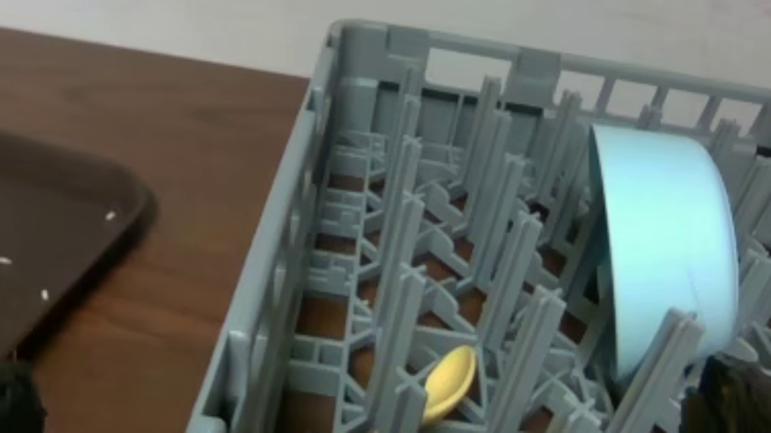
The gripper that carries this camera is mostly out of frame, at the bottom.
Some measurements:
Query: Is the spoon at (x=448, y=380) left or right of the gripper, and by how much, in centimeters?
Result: right by 3.8
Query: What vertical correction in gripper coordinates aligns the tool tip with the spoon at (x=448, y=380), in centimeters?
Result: down by 12.1
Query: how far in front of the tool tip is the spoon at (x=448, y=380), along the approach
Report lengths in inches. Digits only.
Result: 5.6
